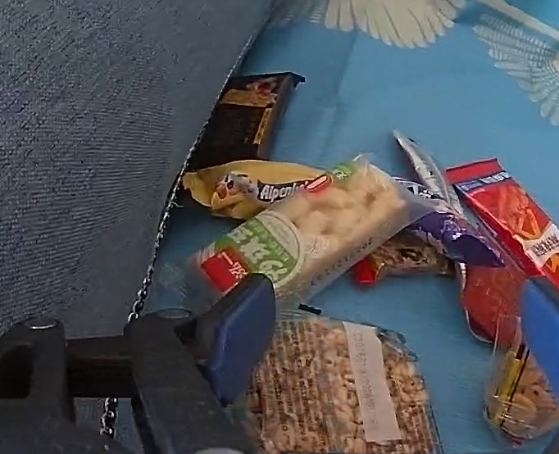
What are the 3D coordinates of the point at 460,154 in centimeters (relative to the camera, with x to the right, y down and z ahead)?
(13.0, -5.2, 42.5)

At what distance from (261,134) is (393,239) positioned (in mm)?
98

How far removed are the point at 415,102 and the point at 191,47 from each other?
28.1 centimetres

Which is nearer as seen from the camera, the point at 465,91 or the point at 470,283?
the point at 470,283

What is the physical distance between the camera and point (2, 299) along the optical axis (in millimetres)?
114

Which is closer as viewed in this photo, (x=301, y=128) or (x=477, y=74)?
(x=301, y=128)

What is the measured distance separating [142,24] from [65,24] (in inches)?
1.37

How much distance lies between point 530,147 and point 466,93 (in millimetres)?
73

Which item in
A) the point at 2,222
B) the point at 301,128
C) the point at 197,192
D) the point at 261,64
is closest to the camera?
the point at 2,222

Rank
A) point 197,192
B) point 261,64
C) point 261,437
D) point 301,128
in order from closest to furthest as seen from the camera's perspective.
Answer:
point 261,437 → point 197,192 → point 301,128 → point 261,64

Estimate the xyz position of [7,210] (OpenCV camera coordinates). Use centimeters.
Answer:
(-5.7, -0.2, 11.7)

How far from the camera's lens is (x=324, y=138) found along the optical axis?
15.29 inches

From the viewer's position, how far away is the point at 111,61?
0.518 feet

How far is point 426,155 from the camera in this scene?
15.63 inches

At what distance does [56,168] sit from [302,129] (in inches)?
10.66

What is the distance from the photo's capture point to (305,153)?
37.5cm

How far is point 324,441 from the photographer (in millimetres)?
221

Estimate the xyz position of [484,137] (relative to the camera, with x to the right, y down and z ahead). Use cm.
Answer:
(16.0, -6.9, 45.4)

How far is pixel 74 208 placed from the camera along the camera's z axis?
14.0 centimetres

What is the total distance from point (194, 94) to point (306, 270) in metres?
0.10

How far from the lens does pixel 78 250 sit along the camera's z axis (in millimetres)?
143

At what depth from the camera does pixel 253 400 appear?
0.23m
